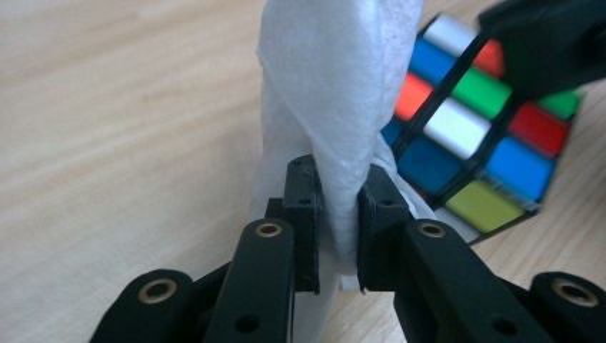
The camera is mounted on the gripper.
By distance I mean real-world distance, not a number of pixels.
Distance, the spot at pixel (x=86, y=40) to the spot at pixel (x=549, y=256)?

About 241 mm, straight-line.

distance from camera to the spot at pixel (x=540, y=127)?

Somewhere near 87 mm.

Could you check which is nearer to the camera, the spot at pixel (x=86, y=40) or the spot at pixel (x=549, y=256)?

The spot at pixel (x=549, y=256), it seems.

